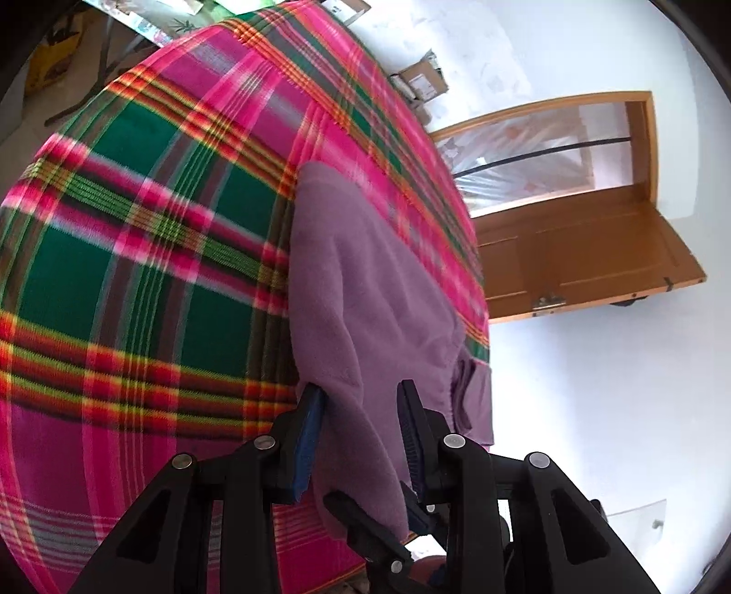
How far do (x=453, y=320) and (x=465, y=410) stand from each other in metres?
0.132

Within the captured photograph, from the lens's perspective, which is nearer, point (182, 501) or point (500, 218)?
point (182, 501)

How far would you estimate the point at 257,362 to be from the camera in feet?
0.430

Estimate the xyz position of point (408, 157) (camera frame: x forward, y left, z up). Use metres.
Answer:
(0.398, -0.066, 0.218)

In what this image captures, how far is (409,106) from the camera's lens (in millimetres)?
514

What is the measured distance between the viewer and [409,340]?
215 millimetres

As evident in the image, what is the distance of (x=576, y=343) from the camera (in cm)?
121.2

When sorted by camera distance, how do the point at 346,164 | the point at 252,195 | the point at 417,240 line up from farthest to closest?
1. the point at 417,240
2. the point at 346,164
3. the point at 252,195

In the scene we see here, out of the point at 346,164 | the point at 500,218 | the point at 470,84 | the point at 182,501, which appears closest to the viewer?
the point at 182,501

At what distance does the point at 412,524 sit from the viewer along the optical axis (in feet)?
0.370

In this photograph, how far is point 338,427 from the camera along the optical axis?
0.114m

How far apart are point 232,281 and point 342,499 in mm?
116

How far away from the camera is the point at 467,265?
0.585 metres

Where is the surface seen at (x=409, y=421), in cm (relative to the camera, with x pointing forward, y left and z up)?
(9.7, -1.6, -4.6)

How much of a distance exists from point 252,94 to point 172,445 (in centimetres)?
21.7

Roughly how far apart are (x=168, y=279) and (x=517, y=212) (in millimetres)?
2144

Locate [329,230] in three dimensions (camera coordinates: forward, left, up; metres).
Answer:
(0.153, 0.020, 0.037)

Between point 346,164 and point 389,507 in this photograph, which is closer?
point 389,507

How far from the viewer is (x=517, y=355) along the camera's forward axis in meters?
1.404

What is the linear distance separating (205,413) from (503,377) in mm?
1590

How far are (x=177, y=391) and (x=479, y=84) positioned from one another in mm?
1589

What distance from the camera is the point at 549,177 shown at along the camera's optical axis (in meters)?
1.563
